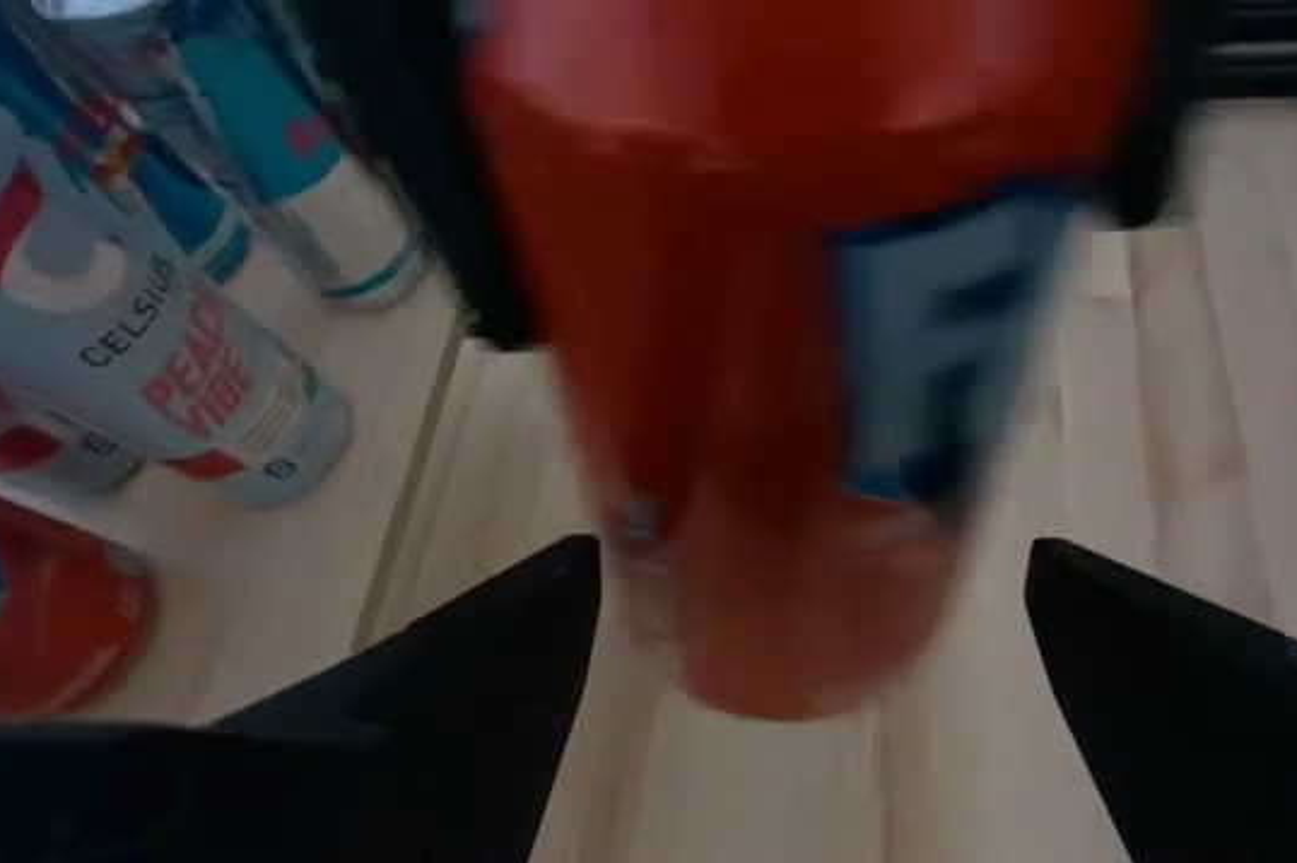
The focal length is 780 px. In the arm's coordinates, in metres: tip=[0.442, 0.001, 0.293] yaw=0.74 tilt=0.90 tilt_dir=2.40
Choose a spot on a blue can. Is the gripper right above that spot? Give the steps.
Blue can: at (126, 160)
Where the gripper would land: (822, 577)
Gap right in the picture: about -0.253 m
Gap up in the picture: about 0.203 m
Picture right, in the arm's axes = (cos(yaw), sin(yaw)) = (cos(0.74), sin(0.74)) = (0.738, 0.674)
Picture up, in the arm's axes = (-sin(yaw), cos(yaw)) = (-0.674, 0.738)
Move = gap right * picture right + gap up * picture up = -0.253 * (0.738, 0.674) + 0.203 * (-0.674, 0.738) = (-0.324, -0.021) m
Target = tip + move = (0.442, 0.001) + (-0.324, -0.021) = (0.118, -0.020) m
Distance to move = sqrt((-0.324)^2 + (-0.021)^2) = 0.325 m
Lined up (within 0.02 m)? 0.325 >= 0.02, so no
